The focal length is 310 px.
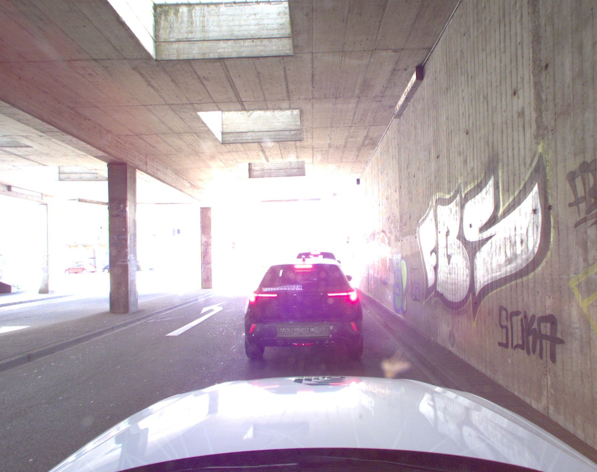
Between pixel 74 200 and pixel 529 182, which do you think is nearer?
pixel 529 182

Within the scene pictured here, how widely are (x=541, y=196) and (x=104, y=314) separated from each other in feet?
31.1

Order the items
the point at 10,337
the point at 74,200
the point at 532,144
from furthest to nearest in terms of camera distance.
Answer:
the point at 74,200 → the point at 10,337 → the point at 532,144

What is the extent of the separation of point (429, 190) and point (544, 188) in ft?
8.93

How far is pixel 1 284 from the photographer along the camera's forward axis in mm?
16198

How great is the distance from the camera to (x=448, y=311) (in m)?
4.67

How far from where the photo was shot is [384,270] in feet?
29.8

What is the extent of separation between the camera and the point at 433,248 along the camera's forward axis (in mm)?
5282

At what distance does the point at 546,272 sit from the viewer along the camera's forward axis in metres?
2.64

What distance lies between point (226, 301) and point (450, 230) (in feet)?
28.5

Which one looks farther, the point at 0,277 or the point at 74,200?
the point at 74,200

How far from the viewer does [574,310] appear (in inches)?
91.5

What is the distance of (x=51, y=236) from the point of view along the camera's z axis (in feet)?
54.5

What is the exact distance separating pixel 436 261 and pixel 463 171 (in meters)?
1.59

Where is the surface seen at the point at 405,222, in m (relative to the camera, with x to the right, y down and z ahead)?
(2.41, -0.28, 6.93)

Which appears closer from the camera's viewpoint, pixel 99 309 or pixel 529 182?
pixel 529 182

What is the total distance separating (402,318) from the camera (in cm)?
701

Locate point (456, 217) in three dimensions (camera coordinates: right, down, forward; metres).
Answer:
(2.30, -0.25, 4.44)

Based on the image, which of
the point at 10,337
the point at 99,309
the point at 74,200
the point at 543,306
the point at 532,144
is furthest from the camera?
the point at 74,200

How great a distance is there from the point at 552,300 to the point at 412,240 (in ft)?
12.5

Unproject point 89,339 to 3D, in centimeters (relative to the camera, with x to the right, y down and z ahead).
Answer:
(-400, 199, 621)

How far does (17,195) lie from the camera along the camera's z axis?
15.0 meters

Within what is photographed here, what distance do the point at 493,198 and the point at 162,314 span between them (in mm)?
8444
